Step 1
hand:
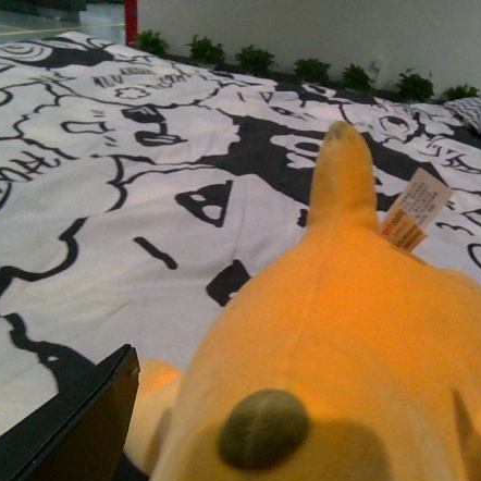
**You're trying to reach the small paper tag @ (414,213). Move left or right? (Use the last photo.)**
right

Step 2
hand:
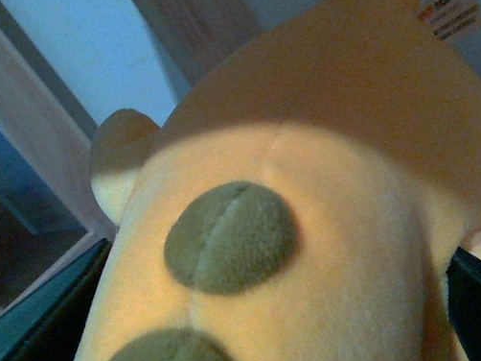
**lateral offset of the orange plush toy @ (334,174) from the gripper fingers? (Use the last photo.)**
1.1 centimetres right

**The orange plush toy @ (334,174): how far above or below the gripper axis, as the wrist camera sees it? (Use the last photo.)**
3.2 centimetres up

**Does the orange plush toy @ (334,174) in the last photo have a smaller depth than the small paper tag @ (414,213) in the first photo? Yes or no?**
yes

